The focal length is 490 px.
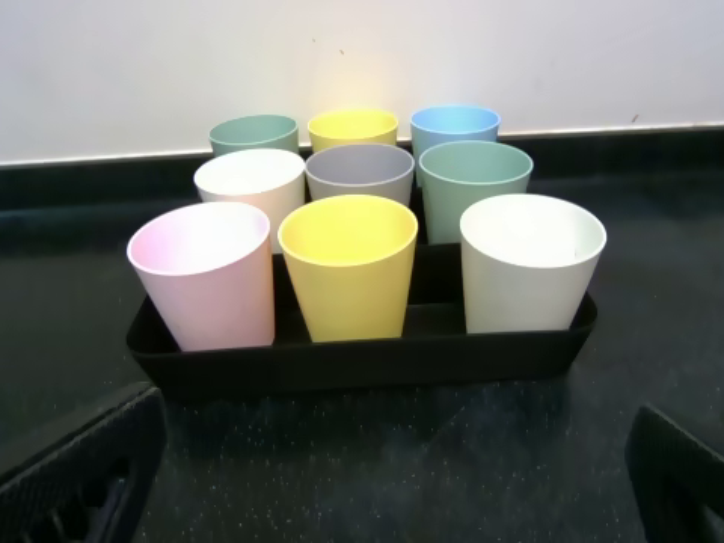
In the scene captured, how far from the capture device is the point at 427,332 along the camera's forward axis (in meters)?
0.327

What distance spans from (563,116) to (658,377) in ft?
1.008

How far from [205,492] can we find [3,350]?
205mm

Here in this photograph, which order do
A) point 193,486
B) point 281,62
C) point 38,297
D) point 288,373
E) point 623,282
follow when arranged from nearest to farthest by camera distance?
point 193,486
point 288,373
point 623,282
point 38,297
point 281,62

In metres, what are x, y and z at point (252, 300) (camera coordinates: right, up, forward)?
(-0.061, -0.016, 0.276)

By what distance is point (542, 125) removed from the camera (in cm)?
50.1

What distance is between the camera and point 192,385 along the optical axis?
27.9 cm

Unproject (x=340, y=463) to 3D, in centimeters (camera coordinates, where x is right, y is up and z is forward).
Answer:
(-1.1, -9.9, 25.1)

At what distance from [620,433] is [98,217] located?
1.627 feet

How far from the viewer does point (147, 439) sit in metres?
0.092

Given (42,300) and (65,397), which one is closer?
(65,397)

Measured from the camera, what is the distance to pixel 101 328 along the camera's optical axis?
0.355 metres

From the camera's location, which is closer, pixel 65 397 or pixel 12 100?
pixel 65 397

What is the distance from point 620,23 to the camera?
44.5cm

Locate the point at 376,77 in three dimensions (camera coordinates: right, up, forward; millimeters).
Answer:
(14, 190, 478)

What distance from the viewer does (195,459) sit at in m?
0.258

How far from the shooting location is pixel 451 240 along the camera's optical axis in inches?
14.01

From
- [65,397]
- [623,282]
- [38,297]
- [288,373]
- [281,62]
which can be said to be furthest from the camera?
[281,62]

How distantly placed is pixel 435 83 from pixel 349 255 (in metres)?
0.257

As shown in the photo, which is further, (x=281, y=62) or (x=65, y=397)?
(x=281, y=62)

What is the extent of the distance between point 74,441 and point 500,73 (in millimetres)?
487

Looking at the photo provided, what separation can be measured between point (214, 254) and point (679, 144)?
0.474 m

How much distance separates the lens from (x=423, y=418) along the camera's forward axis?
0.271m
